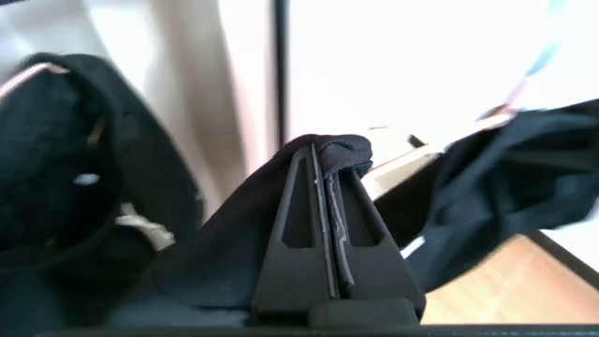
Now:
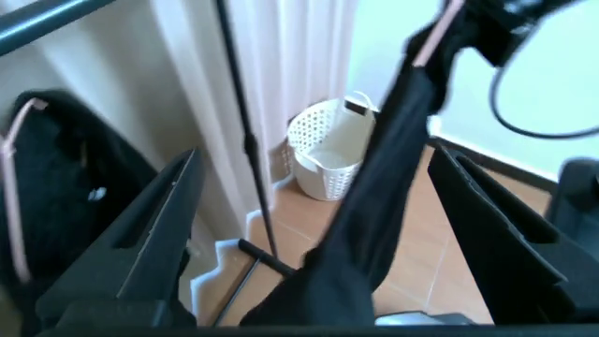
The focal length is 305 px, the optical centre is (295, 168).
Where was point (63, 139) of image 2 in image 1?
[72, 110]
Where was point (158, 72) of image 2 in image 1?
[211, 60]
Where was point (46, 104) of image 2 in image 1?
[66, 70]
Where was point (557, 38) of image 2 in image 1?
out of view
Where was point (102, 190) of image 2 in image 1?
[94, 177]
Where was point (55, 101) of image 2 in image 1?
[74, 69]
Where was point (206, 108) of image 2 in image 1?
[254, 107]
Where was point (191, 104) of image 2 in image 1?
[239, 100]
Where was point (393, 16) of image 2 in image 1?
[493, 58]
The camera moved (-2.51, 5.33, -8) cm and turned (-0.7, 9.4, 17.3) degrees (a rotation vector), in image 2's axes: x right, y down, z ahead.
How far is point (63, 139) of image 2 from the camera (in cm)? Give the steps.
Same point in image 1: (72, 110)
Lens distortion: small
With the camera's turn undone = (72, 110) rotated by (0.7, -9.4, -17.3) degrees = (-25, 185)
Disparity in x = -25 - 63 = -88 px
Pixels from centre = -25 - 295 = -320 px
Depth = (focal length * move right - pixels from centre * move ahead) / disparity = (305 * (-2.51) - (-320) * (-8)) / (-88) = (-765.55 - 2560) / (-88) = -3325.55 / (-88) = 37.8 cm
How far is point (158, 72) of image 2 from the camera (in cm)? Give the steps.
Same point in image 1: (211, 60)
Lens distortion: small
With the camera's turn undone = (211, 60) rotated by (0.7, -9.4, -17.3) degrees = (122, 88)
Disparity in x = 122 - 158 = -36 px
Pixels from centre = 122 - 295 = -173 px
Depth = (focal length * move right - pixels from centre * move ahead) / disparity = (305 * (-2.51) - (-173) * (-8)) / (-36) = (-765.55 - 1384) / (-36) = -2149.55 / (-36) = 59.7 cm
